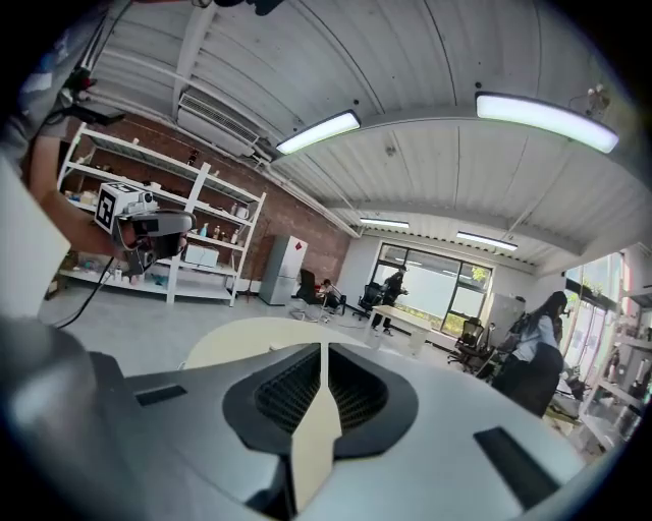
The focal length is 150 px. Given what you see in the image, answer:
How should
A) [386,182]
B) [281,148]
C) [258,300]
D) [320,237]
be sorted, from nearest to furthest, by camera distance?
1. [281,148]
2. [386,182]
3. [258,300]
4. [320,237]

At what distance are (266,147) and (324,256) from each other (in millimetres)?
3376

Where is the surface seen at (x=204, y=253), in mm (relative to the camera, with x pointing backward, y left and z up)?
(-1981, 1761, 174)

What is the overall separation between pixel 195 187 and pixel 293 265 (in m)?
2.357

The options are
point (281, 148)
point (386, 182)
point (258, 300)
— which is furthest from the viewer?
point (258, 300)

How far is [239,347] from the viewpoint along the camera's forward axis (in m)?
0.574

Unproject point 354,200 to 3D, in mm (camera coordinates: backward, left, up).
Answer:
(-3699, -817, 1642)

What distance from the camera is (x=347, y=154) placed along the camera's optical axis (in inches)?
83.27

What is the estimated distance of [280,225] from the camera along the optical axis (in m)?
3.497

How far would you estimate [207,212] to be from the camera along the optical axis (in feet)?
7.044

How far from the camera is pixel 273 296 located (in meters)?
3.212

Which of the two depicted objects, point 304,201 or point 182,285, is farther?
point 304,201

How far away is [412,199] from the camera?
107.18 inches

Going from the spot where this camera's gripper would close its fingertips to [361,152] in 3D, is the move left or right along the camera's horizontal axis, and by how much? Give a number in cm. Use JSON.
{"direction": "right", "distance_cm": 59.7}

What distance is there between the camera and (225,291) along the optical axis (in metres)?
2.629

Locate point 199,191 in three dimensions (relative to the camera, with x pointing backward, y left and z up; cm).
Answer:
(-168.9, 170.8, 102.9)

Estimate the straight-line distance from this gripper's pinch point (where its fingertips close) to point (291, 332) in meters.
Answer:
0.859

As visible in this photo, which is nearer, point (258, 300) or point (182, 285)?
point (182, 285)

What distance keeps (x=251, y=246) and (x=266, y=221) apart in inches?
25.67

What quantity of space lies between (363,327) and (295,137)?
4.060 meters

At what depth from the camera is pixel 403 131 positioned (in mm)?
1341

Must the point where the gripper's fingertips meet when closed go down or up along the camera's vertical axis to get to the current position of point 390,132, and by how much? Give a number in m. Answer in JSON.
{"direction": "up", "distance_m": 1.669}

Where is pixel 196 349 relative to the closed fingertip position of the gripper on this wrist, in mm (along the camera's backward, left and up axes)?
(-321, 453, -256)

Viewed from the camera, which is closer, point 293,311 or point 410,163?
point 410,163

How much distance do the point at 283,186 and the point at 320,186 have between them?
3.045 ft

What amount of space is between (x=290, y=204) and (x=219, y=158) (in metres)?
1.846

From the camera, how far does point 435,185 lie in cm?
200.8
